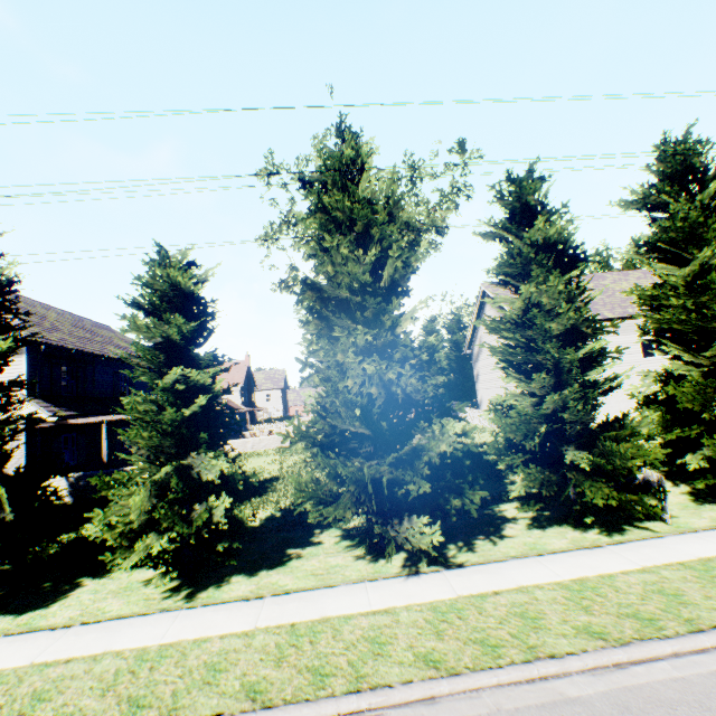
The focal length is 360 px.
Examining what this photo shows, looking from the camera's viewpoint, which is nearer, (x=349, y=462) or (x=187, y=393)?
(x=349, y=462)

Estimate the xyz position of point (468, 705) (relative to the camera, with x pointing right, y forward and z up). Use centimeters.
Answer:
(147, 479, -464)

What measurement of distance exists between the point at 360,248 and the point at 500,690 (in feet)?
30.9

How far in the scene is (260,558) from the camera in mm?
10242

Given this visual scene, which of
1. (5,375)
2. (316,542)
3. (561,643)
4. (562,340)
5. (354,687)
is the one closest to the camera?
(354,687)

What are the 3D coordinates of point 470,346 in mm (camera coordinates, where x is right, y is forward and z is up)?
(9716, 30938, 1015)

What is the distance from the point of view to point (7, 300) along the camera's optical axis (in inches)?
403

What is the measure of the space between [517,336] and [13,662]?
13.0 meters

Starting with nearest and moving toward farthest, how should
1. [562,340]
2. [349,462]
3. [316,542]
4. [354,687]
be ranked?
[354,687] < [349,462] < [562,340] < [316,542]

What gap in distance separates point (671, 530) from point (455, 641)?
23.0 feet

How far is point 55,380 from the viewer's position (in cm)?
1758

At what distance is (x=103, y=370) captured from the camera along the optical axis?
21453 millimetres

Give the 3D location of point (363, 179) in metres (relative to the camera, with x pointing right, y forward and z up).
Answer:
(0.14, 9.91, 4.94)

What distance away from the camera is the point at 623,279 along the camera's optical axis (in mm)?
26359

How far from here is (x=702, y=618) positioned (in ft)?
19.0

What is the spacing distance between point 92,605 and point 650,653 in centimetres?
1125

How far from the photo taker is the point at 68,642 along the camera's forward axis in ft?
23.0

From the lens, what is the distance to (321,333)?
963 centimetres

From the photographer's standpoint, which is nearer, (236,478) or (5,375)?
(236,478)

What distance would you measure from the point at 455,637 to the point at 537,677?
128 cm

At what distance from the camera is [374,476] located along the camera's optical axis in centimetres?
848

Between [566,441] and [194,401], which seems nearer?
[194,401]

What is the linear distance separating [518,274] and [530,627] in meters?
8.91
